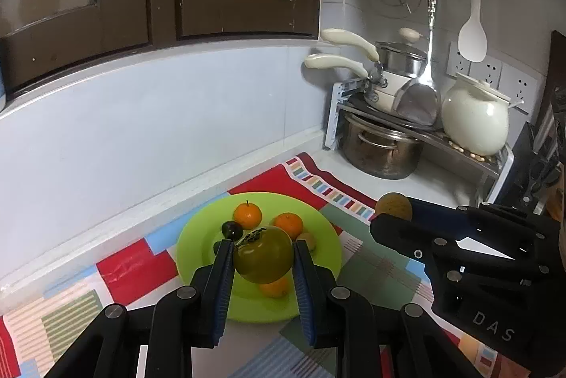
The yellow-green fruit at pixel 264,256 vs the steel pot at pixel 384,152: smaller in real life is the yellow-green fruit.
direction to move the yellow-green fruit at pixel 264,256 to reach the steel pot at pixel 384,152, left or right: right
direction to move the steel pot at pixel 384,152 to reach the green plate at pixel 249,305, left or right: left
